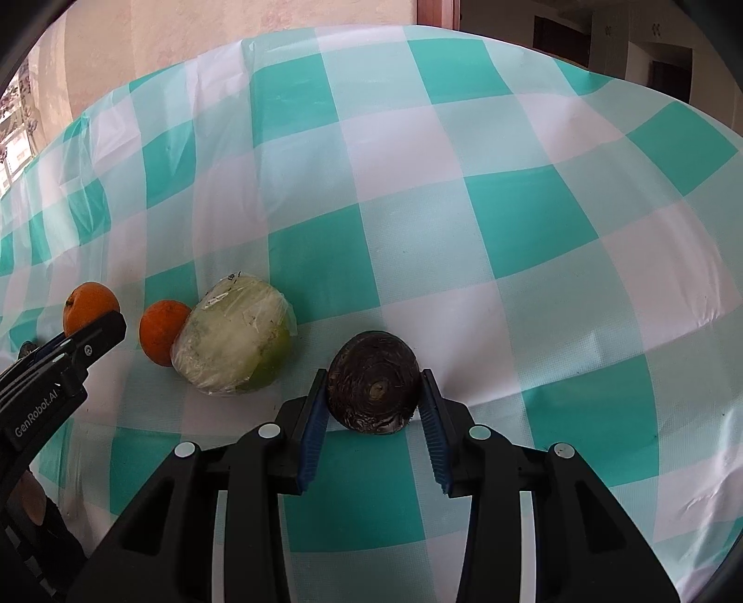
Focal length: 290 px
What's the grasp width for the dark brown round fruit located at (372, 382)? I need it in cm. roughly 3.7 cm
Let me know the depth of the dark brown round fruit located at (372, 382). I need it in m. roughly 0.107 m
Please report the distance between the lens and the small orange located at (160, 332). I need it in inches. roughly 4.7 in
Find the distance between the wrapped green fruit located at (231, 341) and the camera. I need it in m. roughly 0.111 m
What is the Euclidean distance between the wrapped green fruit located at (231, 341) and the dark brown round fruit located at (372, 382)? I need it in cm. roughly 6.2 cm
